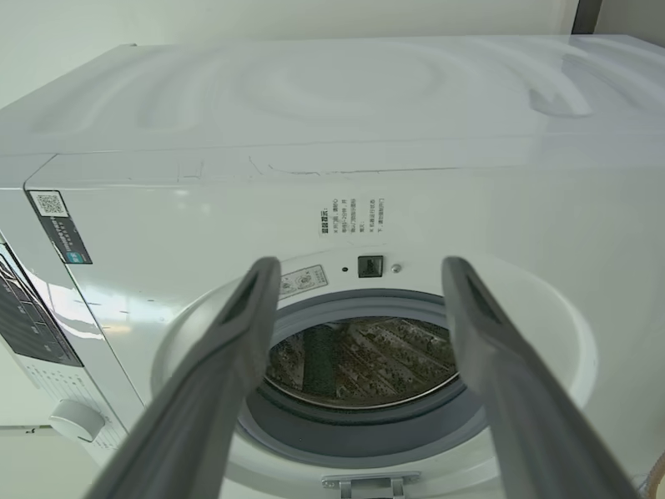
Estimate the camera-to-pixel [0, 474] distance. 1.344 meters
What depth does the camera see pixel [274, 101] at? 0.415 meters
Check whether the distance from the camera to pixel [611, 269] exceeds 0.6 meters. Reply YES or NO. NO
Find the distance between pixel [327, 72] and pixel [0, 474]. 1.663 meters
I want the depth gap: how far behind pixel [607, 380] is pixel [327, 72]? 0.076 meters
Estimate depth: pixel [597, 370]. 0.421 meters
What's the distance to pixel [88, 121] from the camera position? 0.379 meters
